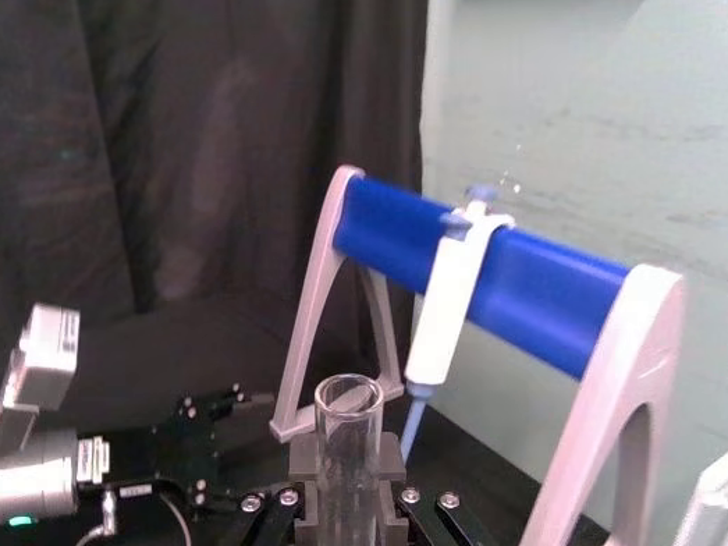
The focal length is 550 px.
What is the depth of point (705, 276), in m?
0.617
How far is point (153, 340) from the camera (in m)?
0.749
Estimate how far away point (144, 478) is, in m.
0.371
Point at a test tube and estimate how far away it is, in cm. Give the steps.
Pixel: (348, 397)
Edges: (316, 468), (377, 468)
Apparent size = 377 − 316 = 61 px
True size ≈ 1.6 cm
Distance from the camera = focal length × true size / apparent size = 550 × 1.6 / 61 = 14.4 cm
